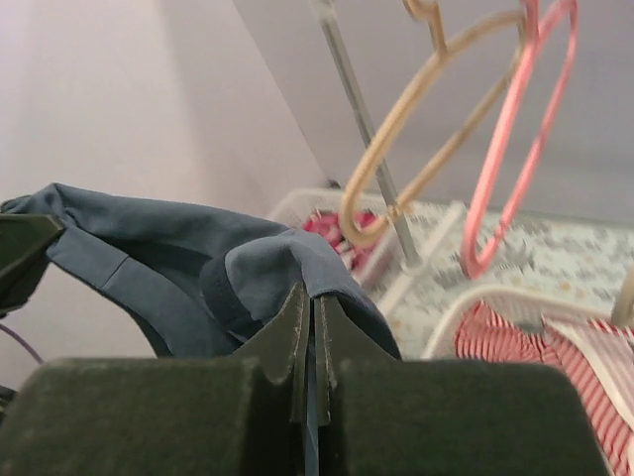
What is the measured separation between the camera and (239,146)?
3.059ft

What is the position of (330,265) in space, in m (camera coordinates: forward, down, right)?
(0.137, 0.008, 0.005)

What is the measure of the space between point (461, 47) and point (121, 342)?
0.812 m

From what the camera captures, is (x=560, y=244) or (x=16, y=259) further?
(x=560, y=244)

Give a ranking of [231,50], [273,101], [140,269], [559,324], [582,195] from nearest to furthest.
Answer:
[140,269] < [559,324] < [582,195] < [231,50] < [273,101]

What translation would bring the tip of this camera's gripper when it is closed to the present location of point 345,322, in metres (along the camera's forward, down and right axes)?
(-0.049, 0.002, 0.009)

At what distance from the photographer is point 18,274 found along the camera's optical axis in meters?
0.243

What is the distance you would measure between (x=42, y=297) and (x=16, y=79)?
0.364m

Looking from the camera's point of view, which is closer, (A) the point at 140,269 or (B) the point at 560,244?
(A) the point at 140,269

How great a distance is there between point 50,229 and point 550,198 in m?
0.811

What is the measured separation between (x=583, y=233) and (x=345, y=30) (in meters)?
0.590

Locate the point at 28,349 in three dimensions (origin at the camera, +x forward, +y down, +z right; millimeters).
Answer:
(685, 191, -515)

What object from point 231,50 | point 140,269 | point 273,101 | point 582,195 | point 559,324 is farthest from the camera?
point 273,101

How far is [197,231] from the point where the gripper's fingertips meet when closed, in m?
0.088

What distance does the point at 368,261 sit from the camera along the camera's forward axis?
2.414 feet

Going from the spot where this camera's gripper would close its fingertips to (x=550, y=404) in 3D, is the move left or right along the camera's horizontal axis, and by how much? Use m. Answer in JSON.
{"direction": "right", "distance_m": 0.020}

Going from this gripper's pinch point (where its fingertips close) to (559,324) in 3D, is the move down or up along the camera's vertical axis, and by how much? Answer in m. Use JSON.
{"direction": "down", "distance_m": 0.092}

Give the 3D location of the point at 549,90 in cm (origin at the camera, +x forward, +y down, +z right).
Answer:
(61.0, -24.0, 36.7)

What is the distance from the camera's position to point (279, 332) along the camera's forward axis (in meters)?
0.094

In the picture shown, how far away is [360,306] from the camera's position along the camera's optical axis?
134mm

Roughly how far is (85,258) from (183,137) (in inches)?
26.03

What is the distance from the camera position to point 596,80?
562mm

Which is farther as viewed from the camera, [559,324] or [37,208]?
[559,324]

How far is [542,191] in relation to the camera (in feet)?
2.470

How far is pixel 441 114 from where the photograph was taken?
0.764 meters

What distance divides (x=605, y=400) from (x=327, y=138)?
2.618ft

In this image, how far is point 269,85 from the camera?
0.963 meters
